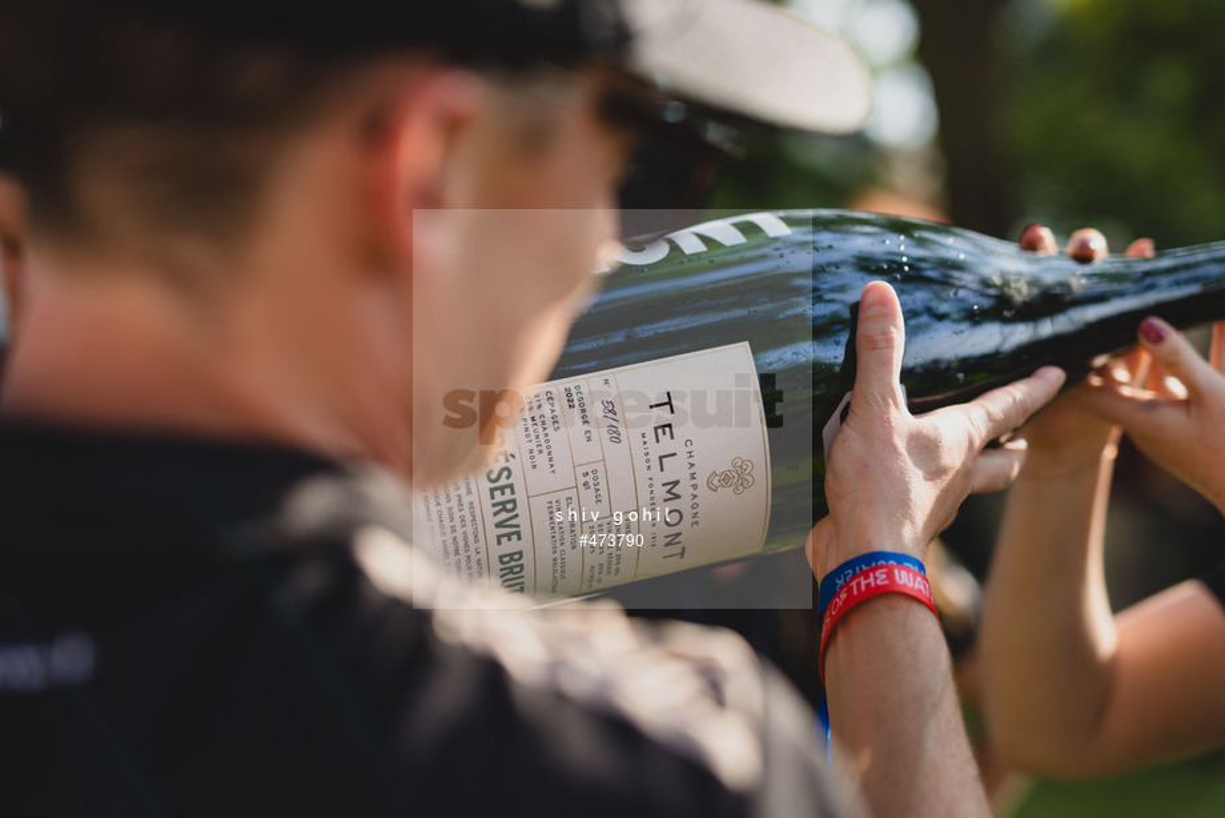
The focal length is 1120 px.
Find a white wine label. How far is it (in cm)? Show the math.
Pixel: (611, 481)
Edges: (425, 550), (763, 422)
Apparent size = sqrt((763 - 425)**2 + (550 - 422)**2) = 361 px
Real size ~ 20.9 cm
Distance from the camera = focal length * real size / apparent size = 1120 * 20.9 / 361 = 64.8 cm
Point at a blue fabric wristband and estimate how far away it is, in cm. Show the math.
Pixel: (855, 569)
Edges: (818, 592), (908, 554)
Apparent size = sqrt((908 - 818)**2 + (592 - 554)**2) = 98 px
Real size ~ 5.4 cm
Distance from the camera = focal length * real size / apparent size = 1120 * 5.4 / 98 = 61.7 cm
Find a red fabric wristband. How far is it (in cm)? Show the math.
Pixel: (868, 590)
Edges: (822, 626), (918, 572)
Apparent size = sqrt((918 - 822)**2 + (626 - 572)**2) = 110 px
Real size ~ 5.9 cm
Distance from the camera = focal length * real size / apparent size = 1120 * 5.9 / 110 = 60.1 cm
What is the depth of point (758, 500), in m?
0.68
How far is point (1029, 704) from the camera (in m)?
0.90
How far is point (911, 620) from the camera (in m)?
0.58
